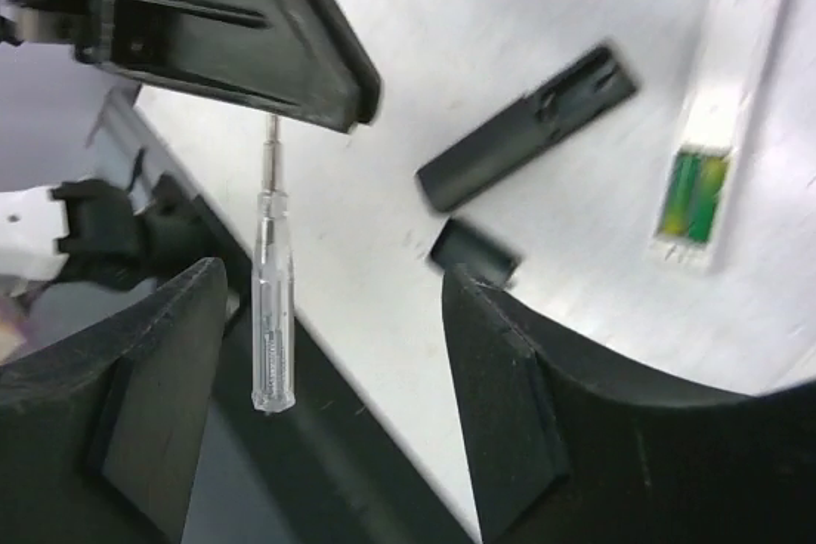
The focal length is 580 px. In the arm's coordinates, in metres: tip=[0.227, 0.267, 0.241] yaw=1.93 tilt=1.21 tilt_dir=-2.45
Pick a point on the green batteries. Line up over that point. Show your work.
Green batteries: at (689, 192)
Spot straight below the gripper: (607, 306)
Offset right in the image ≈ 0.051 m
Offset up in the image ≈ 0.053 m
Image right, in the arm's axes = (cos(yaw), sin(yaw)) = (cos(1.93), sin(1.93)) = (-0.352, 0.936)
Image up, in the arm's axes = (-sin(yaw), cos(yaw)) = (-0.936, -0.352)
Move = offset right * image right + offset up * image up = 0.051 * (-0.352, 0.936) + 0.053 * (-0.936, -0.352) = (-0.068, 0.029) m
New position = tip + move = (0.227, 0.267) + (-0.068, 0.029) = (0.159, 0.296) m
Distance to move = sqrt((-0.068)^2 + 0.029^2) = 0.074 m
Lined up before the move (within 0.02 m)? 0.074 >= 0.02, so no
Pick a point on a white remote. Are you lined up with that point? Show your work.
White remote: at (733, 49)
Spot straight below the gripper: (607, 306)
Offset right in the image ≈ 0.079 m
Offset up in the image ≈ 0.121 m
Image right, in the arm's axes = (cos(yaw), sin(yaw)) = (cos(1.93), sin(1.93)) = (-0.352, 0.936)
Image up, in the arm's axes = (-sin(yaw), cos(yaw)) = (-0.936, -0.352)
Move = offset right * image right + offset up * image up = 0.079 * (-0.352, 0.936) + 0.121 * (-0.936, -0.352) = (-0.141, 0.031) m
New position = tip + move = (0.227, 0.267) + (-0.141, 0.031) = (0.086, 0.298) m
Distance to move = sqrt((-0.141)^2 + 0.031^2) = 0.144 m
Lined up (within 0.02 m)? 0.144 >= 0.02, so no
